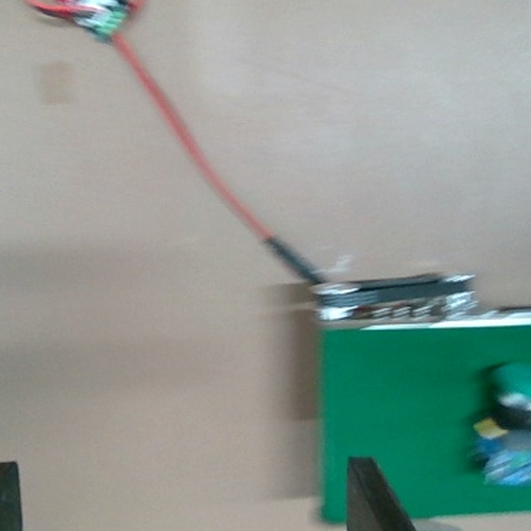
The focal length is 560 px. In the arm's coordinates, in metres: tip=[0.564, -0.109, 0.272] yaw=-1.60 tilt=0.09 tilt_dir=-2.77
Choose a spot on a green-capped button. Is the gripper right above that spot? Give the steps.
Green-capped button: pixel (526, 378)
Where the gripper would land: (195, 280)
Offset right in the image ≈ 0.233 m
Offset up in the image ≈ -0.063 m
Image right, in the arm's axes = (cos(yaw), sin(yaw)) = (cos(-1.60), sin(-1.60)) = (-0.029, -1.000)
Image up, in the arm's axes = (-sin(yaw), cos(yaw)) = (1.000, -0.029)
Move = offset right · image right + offset up · image up = 0.233 · (-0.029, -1.000) + (-0.063) · (1.000, -0.029) = (-0.070, -0.231) m
New position = tip + move = (0.564, -0.109) + (-0.070, -0.231) = (0.494, -0.340) m
Length of the move = √((-0.070)² + (-0.231)²) = 0.241 m
Lined up (within 0.02 m)? 0.241 ≥ 0.02, so no
